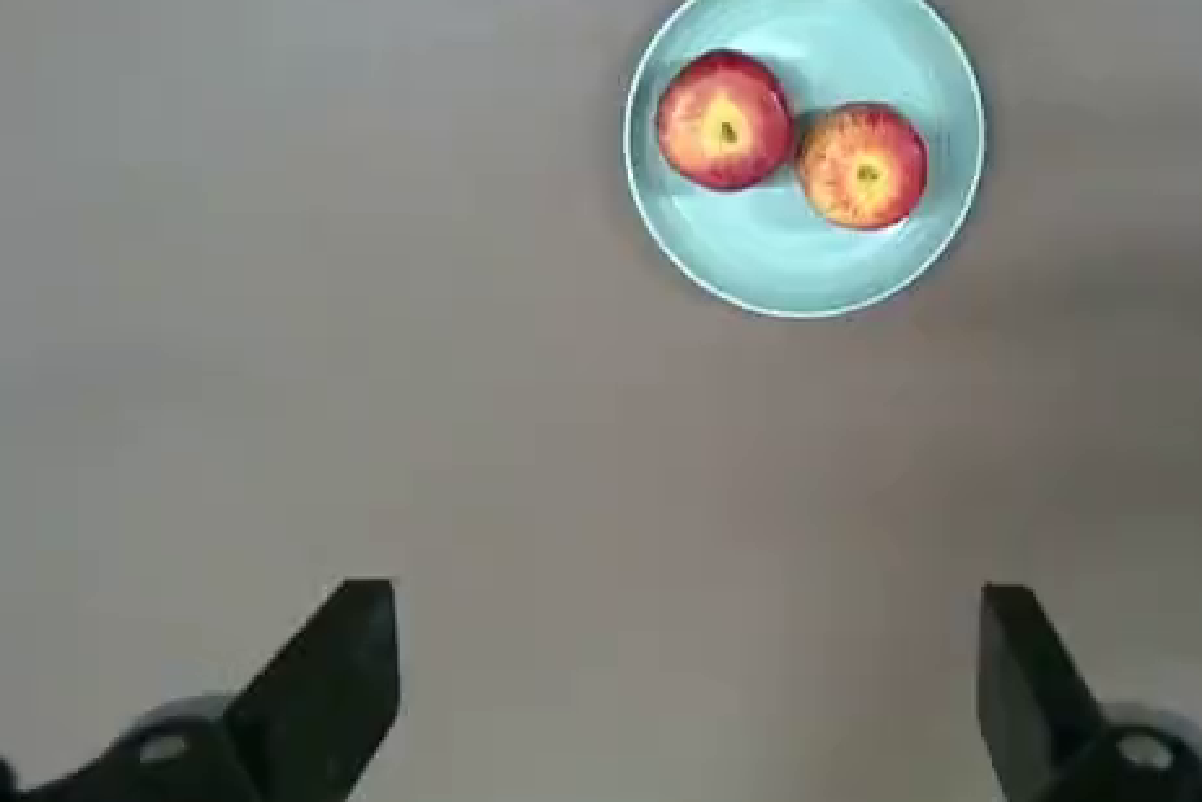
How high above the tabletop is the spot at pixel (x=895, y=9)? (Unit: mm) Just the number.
16
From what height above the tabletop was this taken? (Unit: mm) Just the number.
590
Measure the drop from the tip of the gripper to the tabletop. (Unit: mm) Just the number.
448
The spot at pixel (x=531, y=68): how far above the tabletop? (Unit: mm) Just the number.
0
